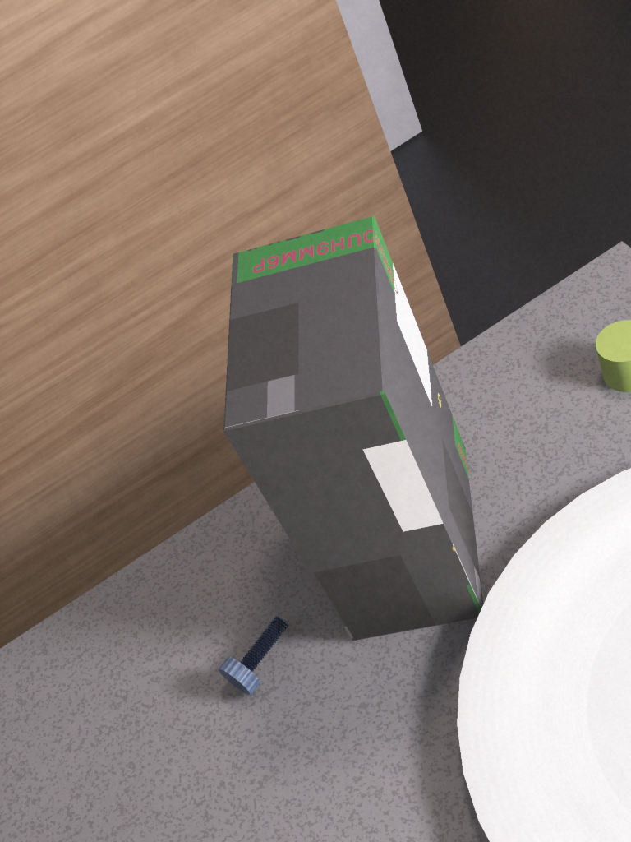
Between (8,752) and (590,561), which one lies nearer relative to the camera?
(590,561)

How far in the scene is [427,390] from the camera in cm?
53.9

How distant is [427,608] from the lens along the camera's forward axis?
0.548 m

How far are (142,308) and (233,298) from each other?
0.506 m

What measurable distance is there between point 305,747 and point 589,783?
0.414 feet

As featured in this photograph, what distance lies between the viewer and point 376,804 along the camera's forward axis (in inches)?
20.29

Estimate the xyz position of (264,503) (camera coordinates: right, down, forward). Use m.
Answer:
(-0.027, 0.043, 0.640)

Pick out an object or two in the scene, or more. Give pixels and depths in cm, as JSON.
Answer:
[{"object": "box", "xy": [351, 430], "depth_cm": 45.6}]

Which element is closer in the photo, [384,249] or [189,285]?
[384,249]

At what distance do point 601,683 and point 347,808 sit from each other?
0.118 metres

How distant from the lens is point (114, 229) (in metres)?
0.939

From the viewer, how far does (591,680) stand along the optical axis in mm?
514

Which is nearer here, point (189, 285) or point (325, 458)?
point (325, 458)

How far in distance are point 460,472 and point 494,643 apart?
0.089 meters

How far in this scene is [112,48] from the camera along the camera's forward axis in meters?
0.855

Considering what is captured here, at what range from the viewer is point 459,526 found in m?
0.541

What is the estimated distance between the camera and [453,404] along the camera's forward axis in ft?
2.100

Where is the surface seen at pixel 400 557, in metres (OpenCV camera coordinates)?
(0.036, 0.057, 0.518)
